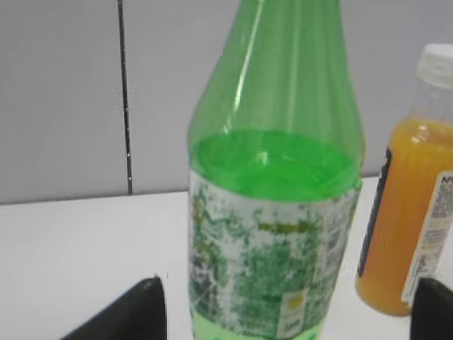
> Forward distance along the approach axis, fingertips to the orange juice bottle?
0.163 meters
> Give the lateral move that would center the gripper on the white label at (450, 182).
right by 0.107 meters
> I need to point straight at the orange juice bottle. How much left/right, how much up/down?
right by 0.092 meters / up by 0.007 meters
> If the hand keeps moving straight where it points, how far until the fingertips are level with the white label at (450, 182)?
0.164 meters
